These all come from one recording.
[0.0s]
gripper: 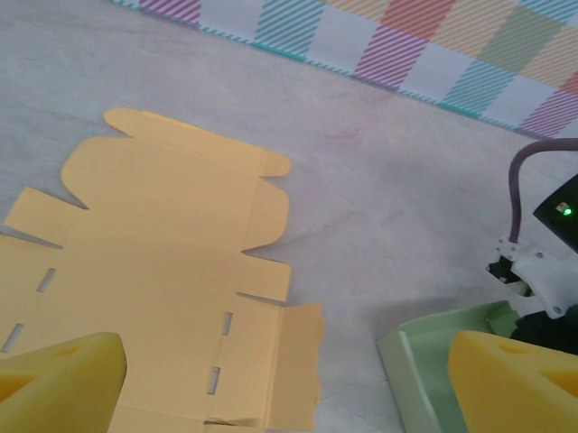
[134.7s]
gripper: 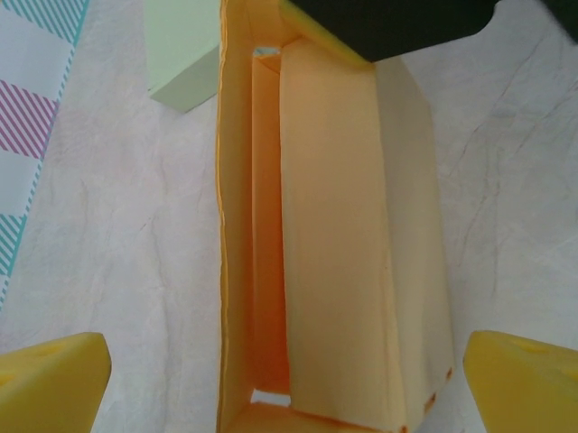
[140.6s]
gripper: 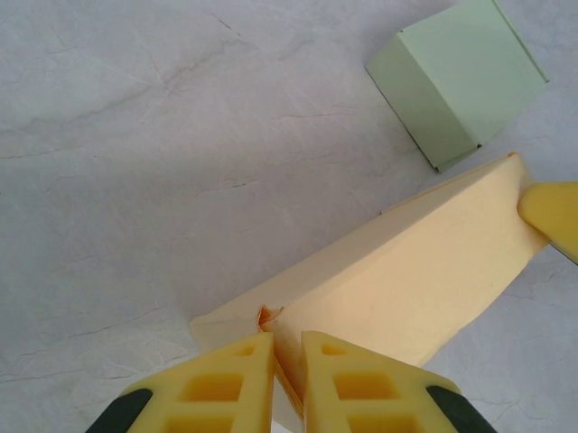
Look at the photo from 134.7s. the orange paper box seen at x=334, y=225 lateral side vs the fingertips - Right.
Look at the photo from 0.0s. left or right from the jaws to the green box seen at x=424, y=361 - Right.
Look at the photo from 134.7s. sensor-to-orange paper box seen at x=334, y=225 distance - 12 cm.
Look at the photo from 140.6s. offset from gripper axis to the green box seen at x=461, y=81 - Right: 13 cm, then up: 5 cm.
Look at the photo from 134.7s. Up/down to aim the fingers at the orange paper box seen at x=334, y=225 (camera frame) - Up.
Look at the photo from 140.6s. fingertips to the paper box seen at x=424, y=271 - 6 cm.
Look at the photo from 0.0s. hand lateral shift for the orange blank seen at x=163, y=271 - Left: 10 cm.
